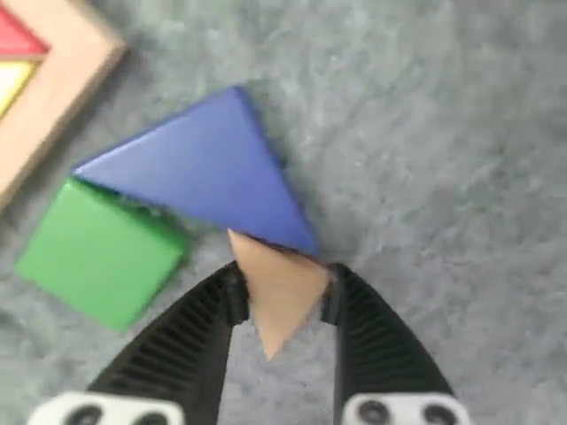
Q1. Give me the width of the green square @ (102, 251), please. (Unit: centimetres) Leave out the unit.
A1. 3.6

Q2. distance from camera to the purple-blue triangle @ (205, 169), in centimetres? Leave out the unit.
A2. 10.1

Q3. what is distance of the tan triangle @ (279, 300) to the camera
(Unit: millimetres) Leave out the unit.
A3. 116

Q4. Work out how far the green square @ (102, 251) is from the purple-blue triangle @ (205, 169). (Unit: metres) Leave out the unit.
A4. 0.038

